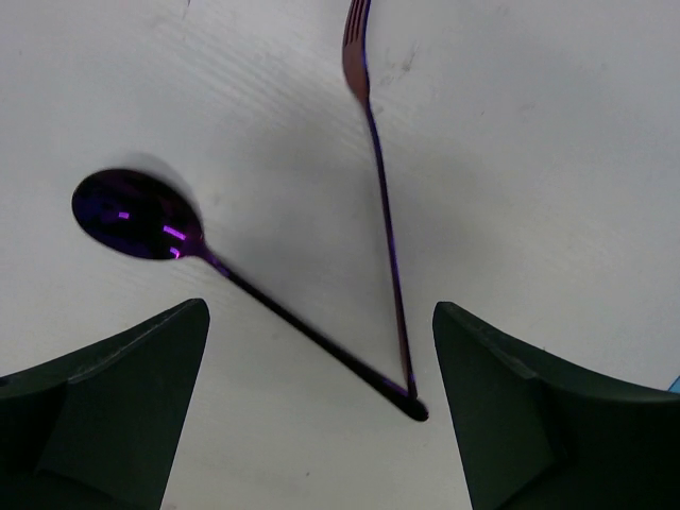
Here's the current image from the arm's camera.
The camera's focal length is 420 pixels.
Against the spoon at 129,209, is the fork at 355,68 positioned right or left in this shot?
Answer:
right
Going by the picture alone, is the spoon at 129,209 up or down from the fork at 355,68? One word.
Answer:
down
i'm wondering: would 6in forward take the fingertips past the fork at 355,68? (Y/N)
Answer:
Y.
